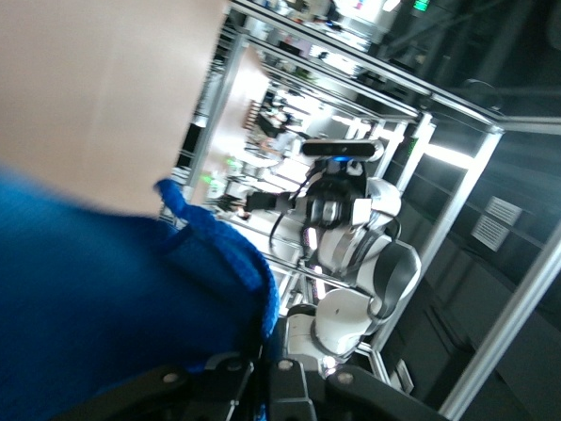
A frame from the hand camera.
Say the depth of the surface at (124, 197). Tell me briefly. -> The depth of the surface at (124, 197) is 107.8 cm.
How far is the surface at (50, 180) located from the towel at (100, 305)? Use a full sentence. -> A straight line from the surface at (50, 180) to the towel at (100, 305) would be 60.3 cm long.
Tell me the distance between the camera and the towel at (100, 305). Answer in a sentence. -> The camera's distance to the towel at (100, 305) comes out to 17.9 cm.
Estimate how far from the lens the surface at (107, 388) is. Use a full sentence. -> The surface at (107, 388) lies at roughly 14.3 cm from the camera.
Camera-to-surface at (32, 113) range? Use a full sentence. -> Relative to the camera, the surface at (32, 113) sits at a depth of 56.0 cm.
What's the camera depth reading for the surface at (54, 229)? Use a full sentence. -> From the lens, the surface at (54, 229) is about 21.1 cm away.
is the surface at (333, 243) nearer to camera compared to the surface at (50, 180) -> Yes
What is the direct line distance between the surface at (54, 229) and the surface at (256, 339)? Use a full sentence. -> The Euclidean distance from the surface at (54, 229) to the surface at (256, 339) measures 14.6 cm.
